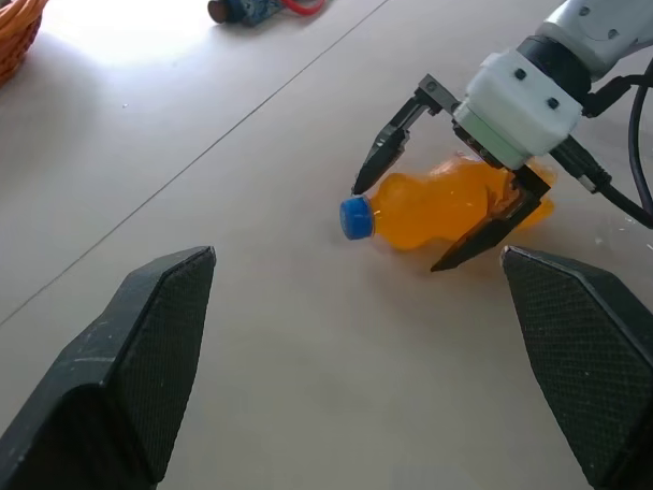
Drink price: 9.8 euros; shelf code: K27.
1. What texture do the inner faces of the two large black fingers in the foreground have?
A fine grid texture
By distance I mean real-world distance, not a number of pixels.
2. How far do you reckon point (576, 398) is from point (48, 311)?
Approx. 0.286 meters.
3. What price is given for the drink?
The drink's price is 9.8 euros.
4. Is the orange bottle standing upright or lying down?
Lying on its side
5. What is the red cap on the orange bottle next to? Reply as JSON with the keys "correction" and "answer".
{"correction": "The cap is blue, not red.", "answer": "It is next to the tip of a black gripper finger."}
